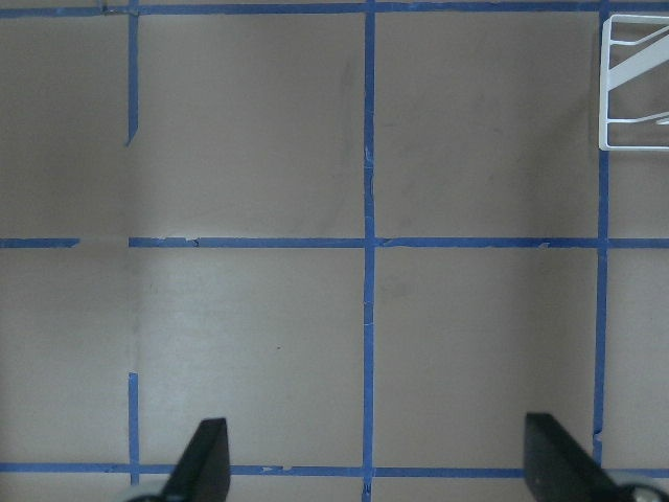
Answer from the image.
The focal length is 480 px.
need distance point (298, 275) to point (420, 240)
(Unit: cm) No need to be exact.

13

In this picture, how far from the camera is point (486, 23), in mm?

489

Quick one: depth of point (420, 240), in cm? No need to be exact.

50

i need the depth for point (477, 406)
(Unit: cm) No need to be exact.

50

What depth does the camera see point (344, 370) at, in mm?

503

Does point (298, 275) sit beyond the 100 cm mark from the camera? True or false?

False

